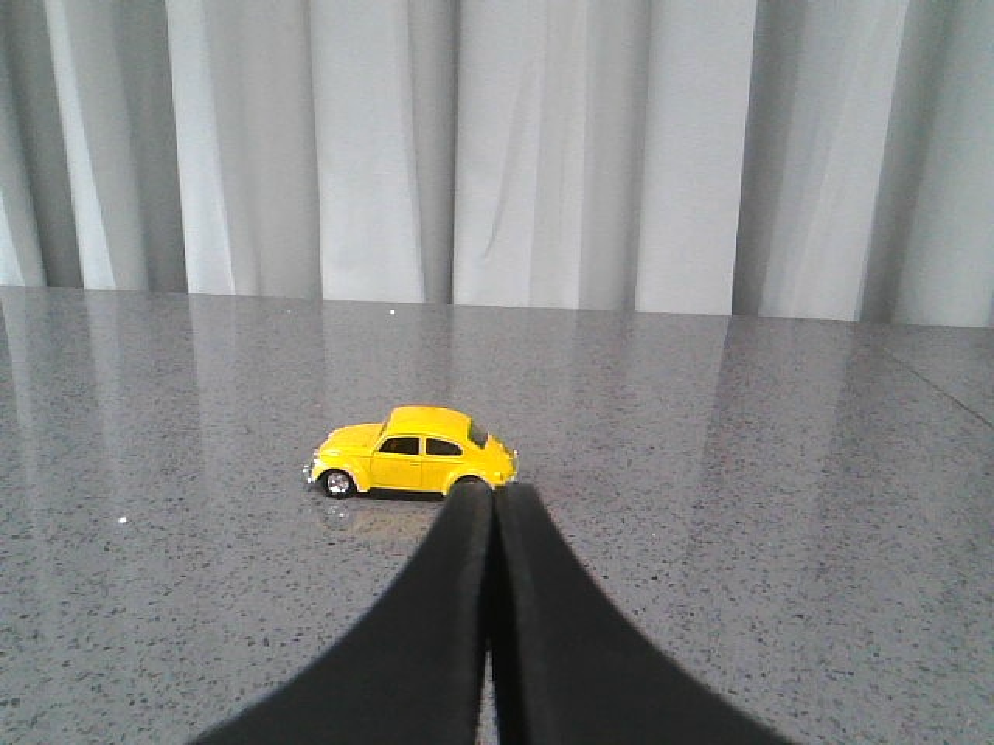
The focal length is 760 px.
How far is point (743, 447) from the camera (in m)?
0.472
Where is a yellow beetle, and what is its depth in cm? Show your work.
Position in the image: (426, 449)
Opposite edges: (313, 453), (506, 447)
Size in the image = √((506 − 313)² + (453 − 447)²) = 193 px
Real size ≈ 10.1 cm
Depth = focal length × real size ÷ size in the image = 760 × 10.1 ÷ 193 = 39.8 cm
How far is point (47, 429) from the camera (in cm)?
45.7
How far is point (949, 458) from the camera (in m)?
0.468
